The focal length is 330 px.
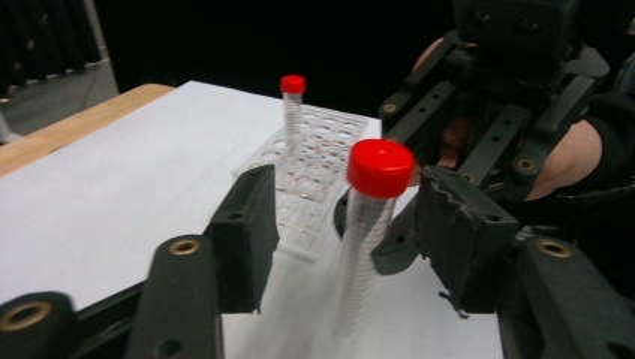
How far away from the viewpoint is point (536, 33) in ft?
0.441

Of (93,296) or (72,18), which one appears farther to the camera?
(72,18)

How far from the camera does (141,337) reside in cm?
5.0

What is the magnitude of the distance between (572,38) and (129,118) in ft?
1.662

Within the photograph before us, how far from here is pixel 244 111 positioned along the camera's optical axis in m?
0.521

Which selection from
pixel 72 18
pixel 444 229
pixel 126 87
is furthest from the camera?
pixel 72 18

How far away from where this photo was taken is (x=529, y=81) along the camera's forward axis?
0.466 ft

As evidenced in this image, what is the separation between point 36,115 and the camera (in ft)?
5.431

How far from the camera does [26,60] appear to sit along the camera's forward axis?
184.4 centimetres

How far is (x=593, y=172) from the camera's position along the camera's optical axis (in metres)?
0.209

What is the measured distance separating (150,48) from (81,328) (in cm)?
153.4

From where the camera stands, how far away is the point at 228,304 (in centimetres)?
8.1

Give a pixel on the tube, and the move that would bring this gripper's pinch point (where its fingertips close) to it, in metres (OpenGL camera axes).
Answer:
[360,253], offset (0.007, -0.020, -0.009)

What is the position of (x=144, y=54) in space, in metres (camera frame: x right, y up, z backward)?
(-0.716, 0.521, -1.338)

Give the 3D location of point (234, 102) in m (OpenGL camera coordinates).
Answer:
(-0.139, 0.130, -0.544)

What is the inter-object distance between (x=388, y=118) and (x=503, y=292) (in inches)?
4.16

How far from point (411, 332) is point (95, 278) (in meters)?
0.250

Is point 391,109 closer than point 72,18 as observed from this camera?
Yes
